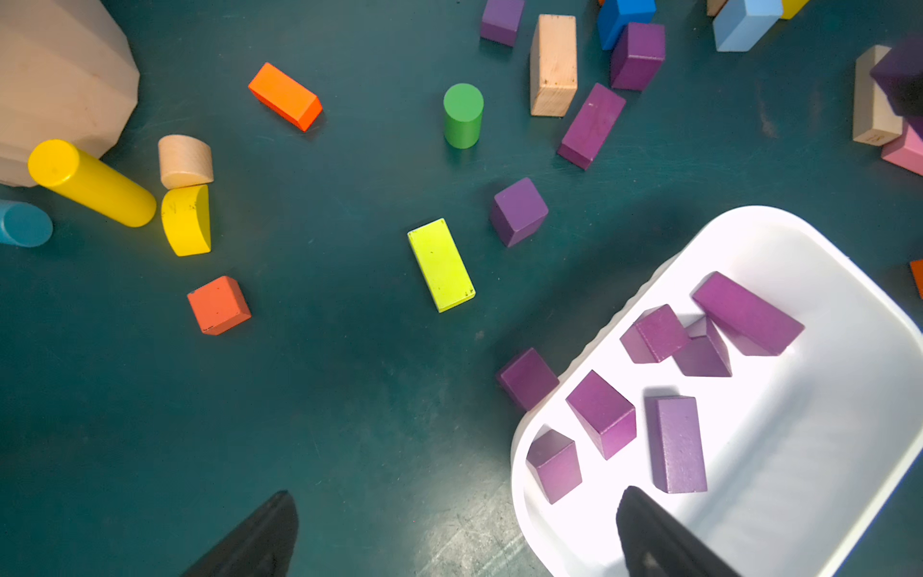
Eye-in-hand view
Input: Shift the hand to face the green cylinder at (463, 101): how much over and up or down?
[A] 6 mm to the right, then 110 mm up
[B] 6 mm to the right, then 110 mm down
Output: [A] 6 mm to the right, then 110 mm up
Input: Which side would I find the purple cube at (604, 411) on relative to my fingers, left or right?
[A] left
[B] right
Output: [B] right
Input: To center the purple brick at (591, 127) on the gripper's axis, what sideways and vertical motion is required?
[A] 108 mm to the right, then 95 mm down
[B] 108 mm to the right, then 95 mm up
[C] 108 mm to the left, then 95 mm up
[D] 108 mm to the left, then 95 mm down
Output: [B] 108 mm to the right, then 95 mm up
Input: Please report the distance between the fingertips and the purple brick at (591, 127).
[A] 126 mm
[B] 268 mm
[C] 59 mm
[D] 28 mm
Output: [B] 268 mm
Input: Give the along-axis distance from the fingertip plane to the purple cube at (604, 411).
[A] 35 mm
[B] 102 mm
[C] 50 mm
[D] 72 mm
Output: [B] 102 mm
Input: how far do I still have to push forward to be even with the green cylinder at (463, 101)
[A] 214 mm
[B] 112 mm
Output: [A] 214 mm
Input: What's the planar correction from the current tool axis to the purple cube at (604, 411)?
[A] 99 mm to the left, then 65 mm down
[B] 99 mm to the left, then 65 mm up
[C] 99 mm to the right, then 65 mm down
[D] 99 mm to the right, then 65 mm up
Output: [C] 99 mm to the right, then 65 mm down
